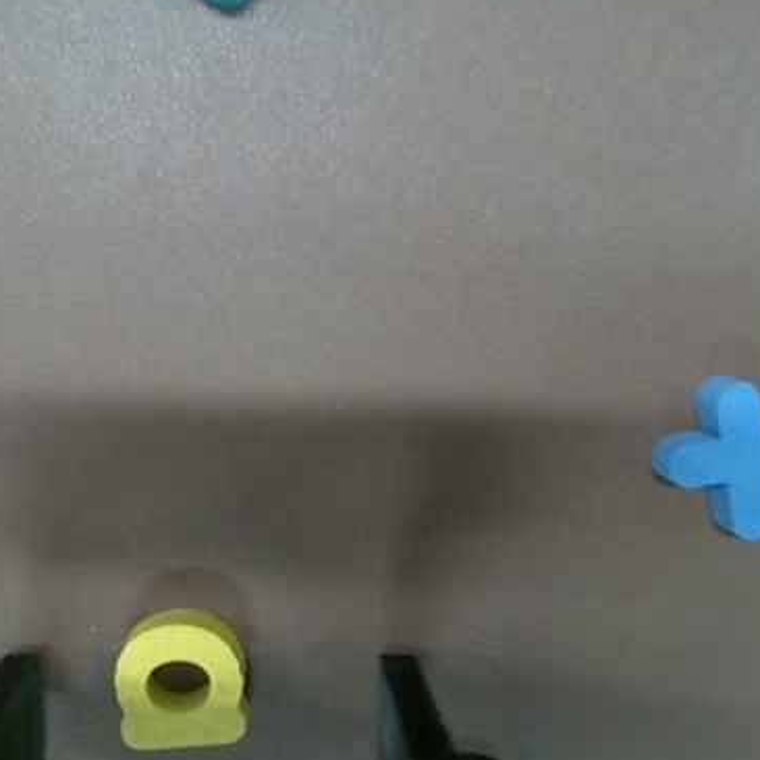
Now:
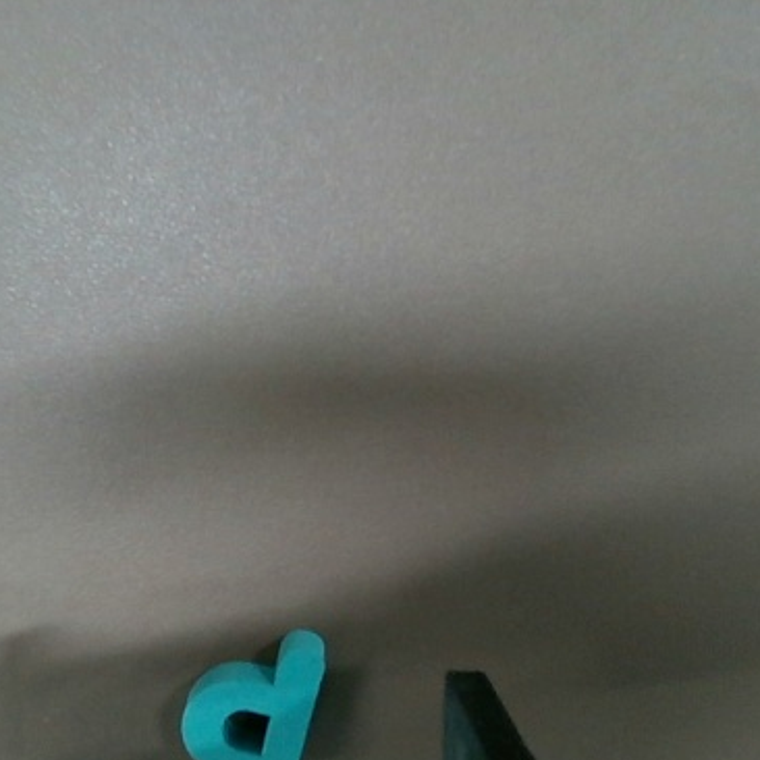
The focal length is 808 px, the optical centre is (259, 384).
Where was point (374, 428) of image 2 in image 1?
out of view
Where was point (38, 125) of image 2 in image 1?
out of view
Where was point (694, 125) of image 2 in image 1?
out of view
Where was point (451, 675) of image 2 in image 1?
on the gripper
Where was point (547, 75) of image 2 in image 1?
out of view
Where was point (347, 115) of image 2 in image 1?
out of view
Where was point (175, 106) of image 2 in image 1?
out of view
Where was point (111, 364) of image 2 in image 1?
out of view
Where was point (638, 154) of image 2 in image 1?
out of view
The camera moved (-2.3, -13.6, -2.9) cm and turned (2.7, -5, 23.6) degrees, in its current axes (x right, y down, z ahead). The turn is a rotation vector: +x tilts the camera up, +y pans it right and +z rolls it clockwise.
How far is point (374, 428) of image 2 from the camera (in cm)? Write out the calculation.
Match in image 1: out of view, so can't triangulate
Depth by eye: about 16.4 cm
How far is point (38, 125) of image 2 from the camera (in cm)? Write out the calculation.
Match in image 1: out of view, so can't triangulate
Depth by eye: about 15.9 cm
